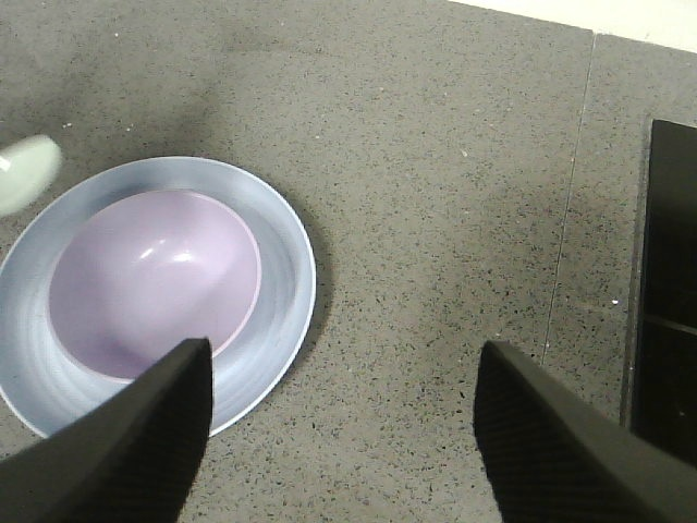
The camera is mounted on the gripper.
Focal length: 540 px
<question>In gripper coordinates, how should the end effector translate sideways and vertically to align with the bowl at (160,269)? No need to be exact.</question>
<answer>14cm to the left and 9cm down.</answer>
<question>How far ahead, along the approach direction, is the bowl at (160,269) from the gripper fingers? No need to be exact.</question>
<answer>Roughly 27cm.</answer>
